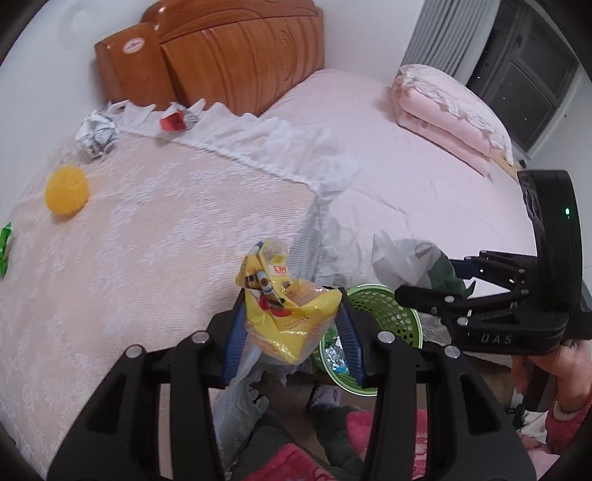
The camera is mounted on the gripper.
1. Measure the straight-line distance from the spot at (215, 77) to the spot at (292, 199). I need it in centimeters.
53.7 centimeters
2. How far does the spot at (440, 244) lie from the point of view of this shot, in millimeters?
633 millimeters
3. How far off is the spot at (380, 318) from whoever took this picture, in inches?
24.0 inches
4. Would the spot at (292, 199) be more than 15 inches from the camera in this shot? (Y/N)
N
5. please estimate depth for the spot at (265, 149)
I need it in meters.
0.262 meters
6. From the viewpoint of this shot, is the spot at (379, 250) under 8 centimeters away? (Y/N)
N
